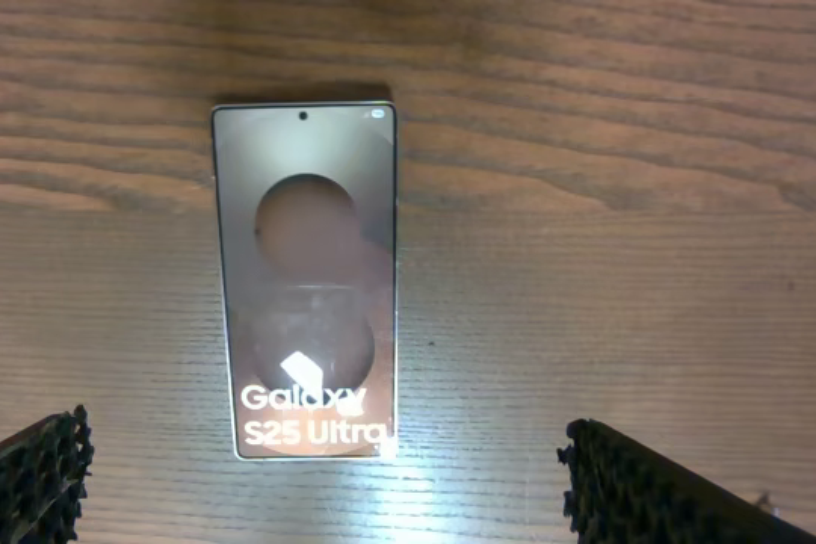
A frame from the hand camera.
1. Is 2.7 inches more than the distance from the fingertips to the phone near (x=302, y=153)?
nope
